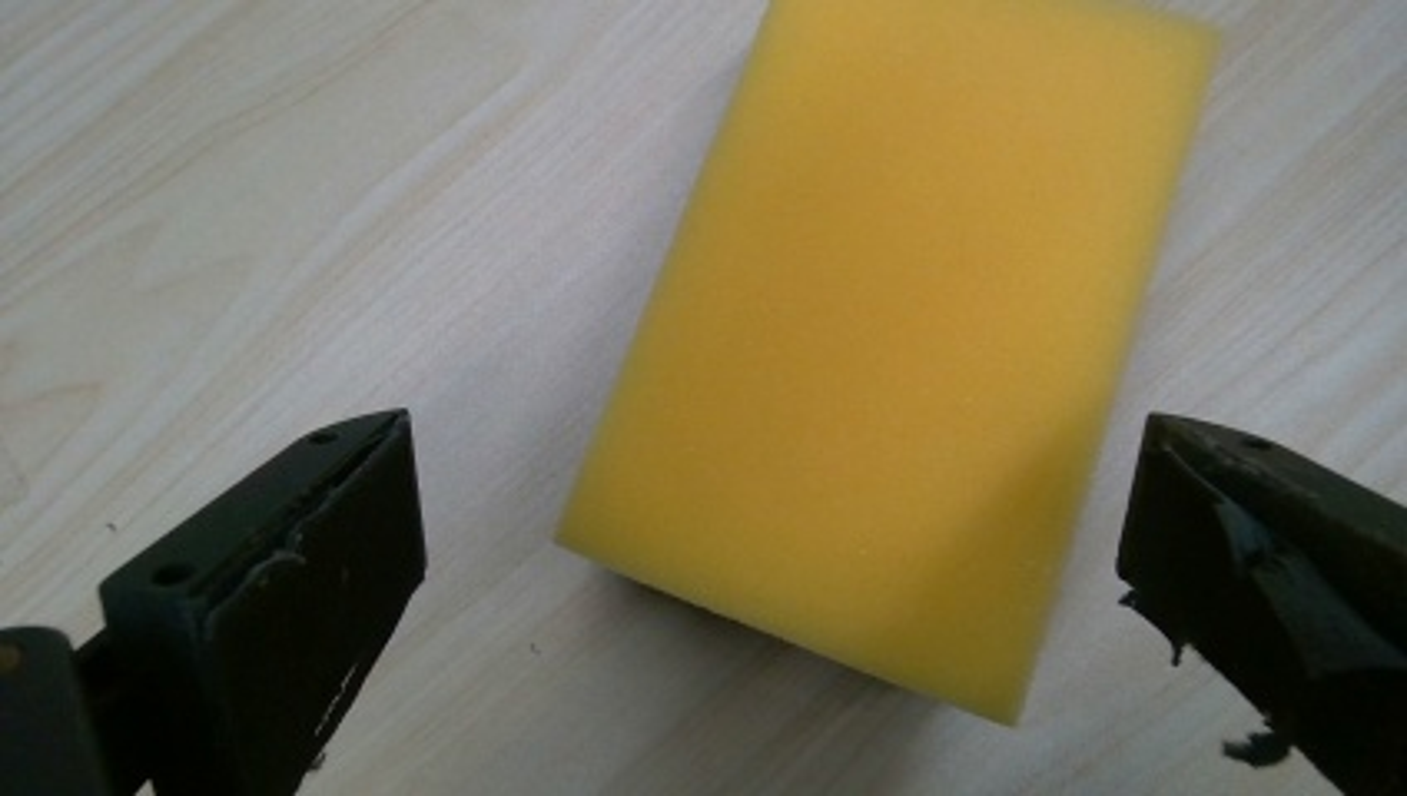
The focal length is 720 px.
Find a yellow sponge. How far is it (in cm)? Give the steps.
Pixel: (847, 442)
Endpoints: (676, 246), (1115, 377)
Span in the image = sqrt((1115 - 676)**2 + (377 - 246)**2) = 458 px
True span ~ 7.0 cm
Distance = focal length * true span / span in the image = 720 * 7.0 / 458 = 11.0 cm
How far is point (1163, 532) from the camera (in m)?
0.08
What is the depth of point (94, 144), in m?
0.16
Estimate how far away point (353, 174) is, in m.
0.16
